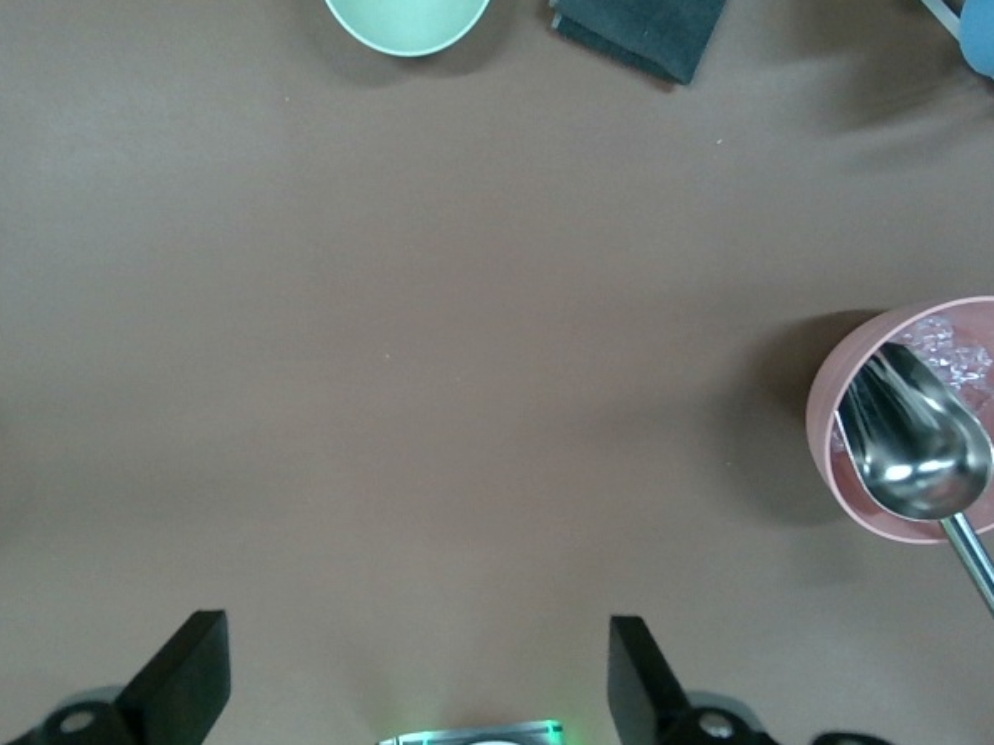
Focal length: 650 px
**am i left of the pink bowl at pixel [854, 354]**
Yes

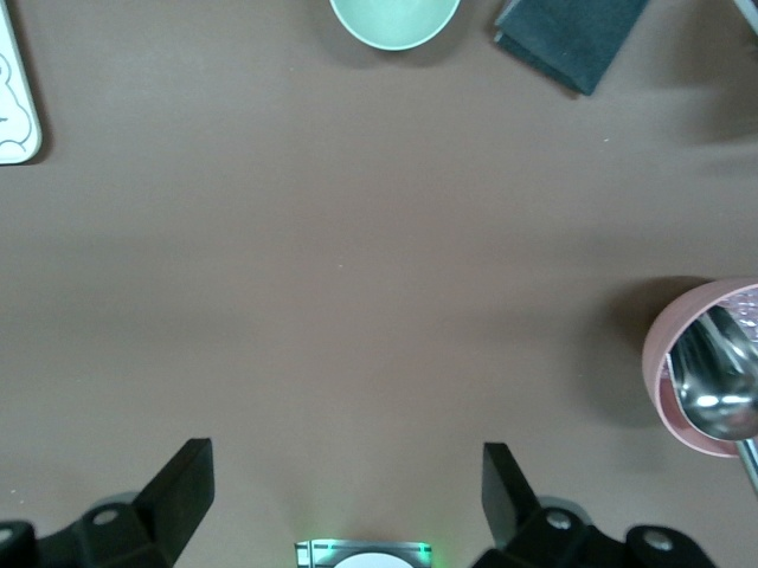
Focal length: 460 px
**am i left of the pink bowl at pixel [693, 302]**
Yes

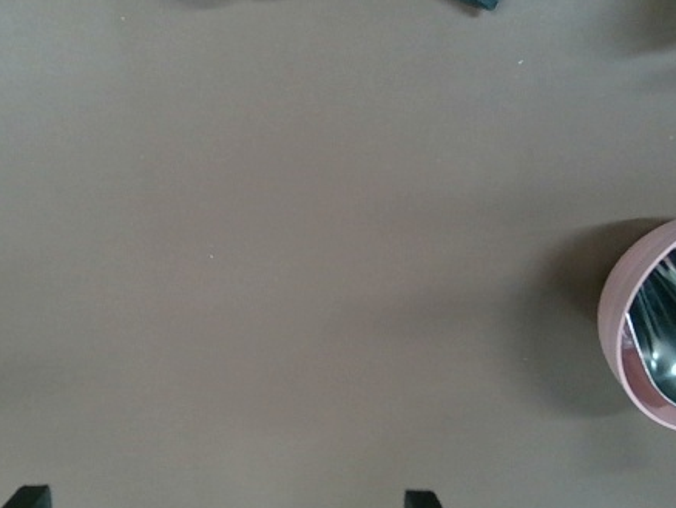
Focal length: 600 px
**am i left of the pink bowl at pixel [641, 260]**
Yes

